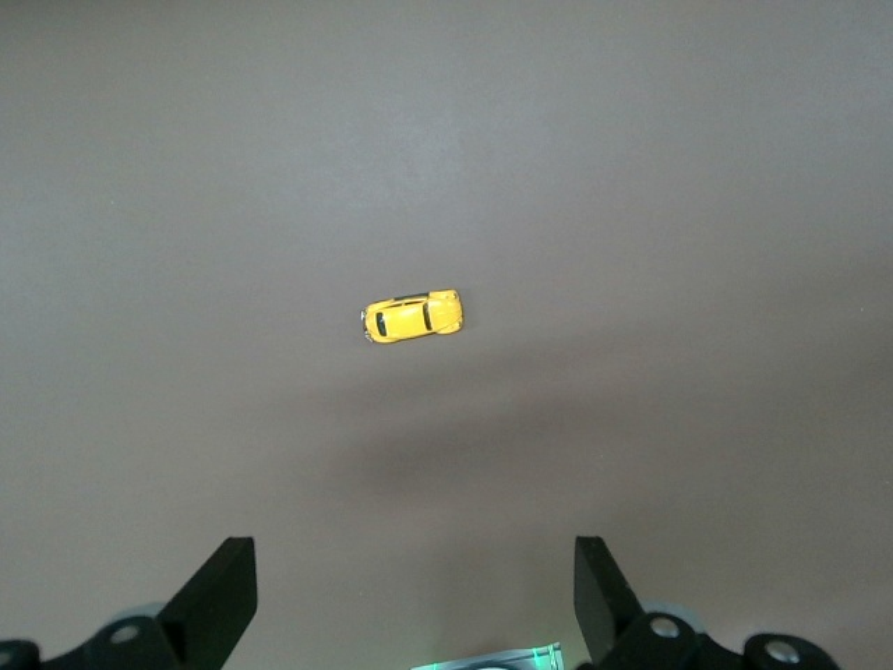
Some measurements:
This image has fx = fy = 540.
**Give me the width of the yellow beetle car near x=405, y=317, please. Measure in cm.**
I'd say 4.6 centimeters.

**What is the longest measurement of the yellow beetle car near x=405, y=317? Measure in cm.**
Roughly 10.6 centimeters at its longest.

